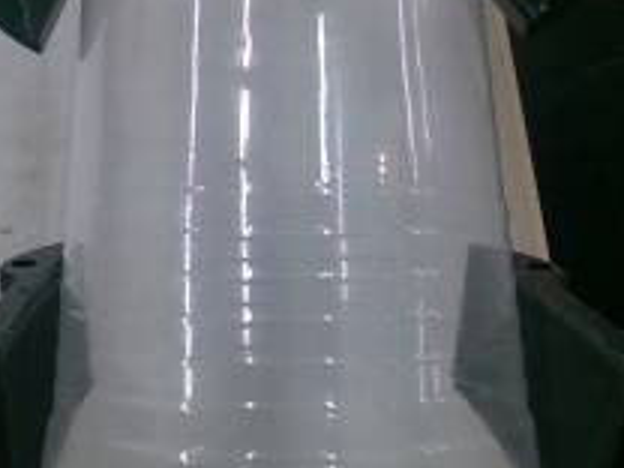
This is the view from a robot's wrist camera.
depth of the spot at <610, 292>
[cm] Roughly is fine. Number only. 35
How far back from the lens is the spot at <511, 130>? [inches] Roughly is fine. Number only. 8
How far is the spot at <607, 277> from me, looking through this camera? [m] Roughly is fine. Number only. 0.35
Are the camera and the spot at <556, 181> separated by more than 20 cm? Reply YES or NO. YES
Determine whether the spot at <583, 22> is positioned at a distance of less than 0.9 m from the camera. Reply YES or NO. YES
